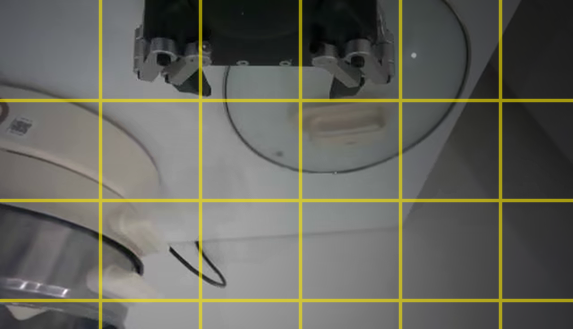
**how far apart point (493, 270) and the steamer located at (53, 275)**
~70.1 centimeters.

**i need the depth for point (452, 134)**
~78.3 centimeters.

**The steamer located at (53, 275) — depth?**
~26.4 centimeters.

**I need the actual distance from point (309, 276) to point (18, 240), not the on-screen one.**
~47.4 centimeters.

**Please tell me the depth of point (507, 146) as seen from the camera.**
~74.6 centimeters.

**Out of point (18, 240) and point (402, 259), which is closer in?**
Point (18, 240).

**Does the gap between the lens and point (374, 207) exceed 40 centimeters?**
Yep.

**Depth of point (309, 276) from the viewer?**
~59.9 centimeters.

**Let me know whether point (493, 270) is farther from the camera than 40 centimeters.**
Yep.

